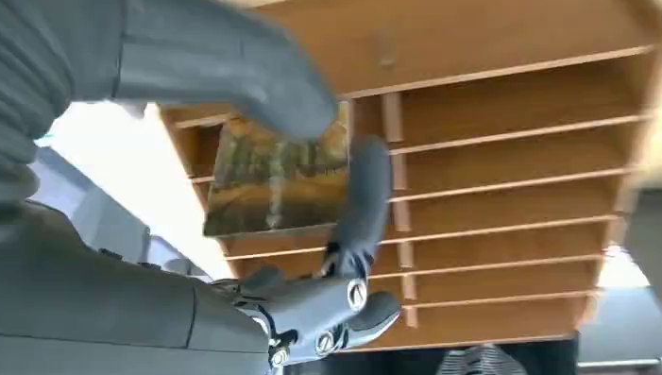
1. What's the camera's distance to the spot at pixel (565, 305)?
About 250 millimeters
2. Give me the range from the camera to the spot at pixel (325, 176).
About 145 millimeters
3. Estimate the camera's range to the spot at pixel (576, 276).
About 228 millimeters
4. Hey, which is nearer the camera, the spot at pixel (432, 225) or the spot at pixel (280, 260)?
The spot at pixel (432, 225)
5. Estimate the camera's range to the spot at pixel (287, 216).
About 140 millimeters
6. Compute the norm of the vector from the spot at pixel (280, 260) to the spot at pixel (519, 361).
About 801 millimeters
7. Give an estimate of the distance between the spot at pixel (287, 216) and the spot at pixel (432, 225).
About 96 millimeters
